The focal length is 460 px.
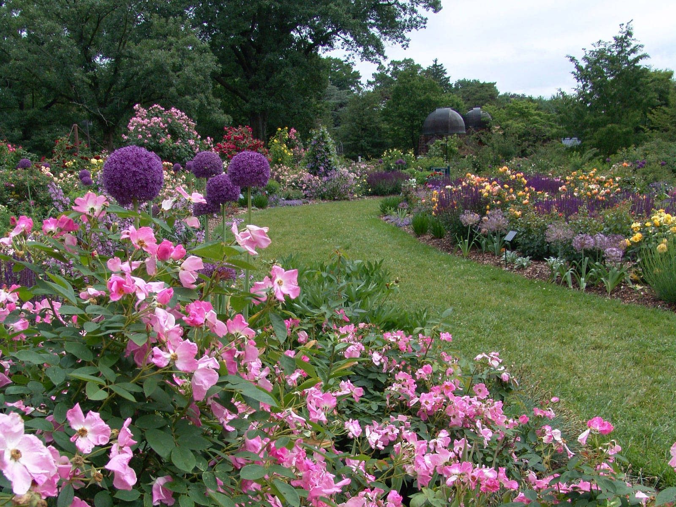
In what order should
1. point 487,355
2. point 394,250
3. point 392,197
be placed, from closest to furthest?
point 487,355 < point 394,250 < point 392,197

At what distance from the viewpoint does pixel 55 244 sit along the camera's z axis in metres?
1.00

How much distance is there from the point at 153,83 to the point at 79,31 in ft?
11.1

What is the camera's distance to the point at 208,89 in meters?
19.3

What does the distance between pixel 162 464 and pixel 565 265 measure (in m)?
5.04

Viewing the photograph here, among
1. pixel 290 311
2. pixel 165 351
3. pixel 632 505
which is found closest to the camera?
pixel 165 351

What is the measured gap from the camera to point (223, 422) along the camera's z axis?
0.89 m

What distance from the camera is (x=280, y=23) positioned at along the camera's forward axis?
2172 cm

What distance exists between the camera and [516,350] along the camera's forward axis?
333 centimetres

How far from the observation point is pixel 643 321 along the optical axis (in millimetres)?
3834

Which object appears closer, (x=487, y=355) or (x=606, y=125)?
(x=487, y=355)

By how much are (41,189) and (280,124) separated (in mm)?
18312

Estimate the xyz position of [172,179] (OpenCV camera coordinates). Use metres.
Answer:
(-2.58, -1.16, 7.14)

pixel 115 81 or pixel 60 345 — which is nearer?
pixel 60 345

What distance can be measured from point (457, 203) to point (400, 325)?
4.54 metres

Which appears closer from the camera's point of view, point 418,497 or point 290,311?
point 418,497

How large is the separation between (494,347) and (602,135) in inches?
656

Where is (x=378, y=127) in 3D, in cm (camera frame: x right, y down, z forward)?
(279, -863, 3131)

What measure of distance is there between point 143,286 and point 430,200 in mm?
7299

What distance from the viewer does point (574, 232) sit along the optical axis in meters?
5.11

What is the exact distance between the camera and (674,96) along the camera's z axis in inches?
687

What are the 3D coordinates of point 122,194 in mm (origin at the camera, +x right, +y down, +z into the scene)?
(-776, -214, 1649)

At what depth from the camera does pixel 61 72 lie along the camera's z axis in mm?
17438
